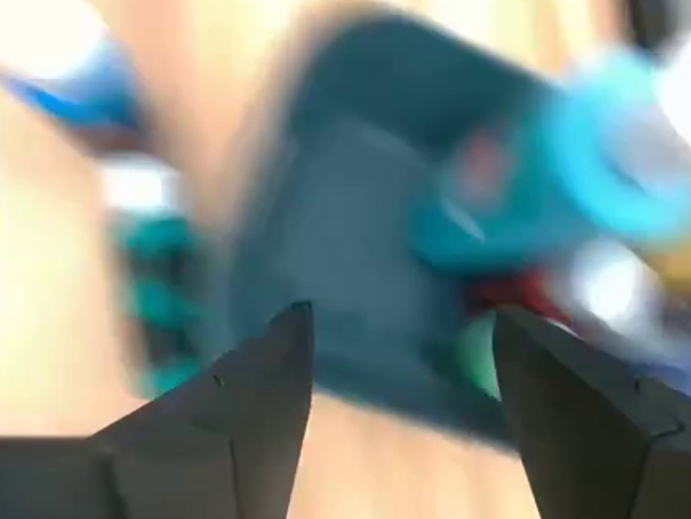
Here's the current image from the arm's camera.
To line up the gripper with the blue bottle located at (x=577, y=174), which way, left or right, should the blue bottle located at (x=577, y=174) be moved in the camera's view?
Left
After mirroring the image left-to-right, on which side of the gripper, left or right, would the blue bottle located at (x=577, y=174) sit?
Left
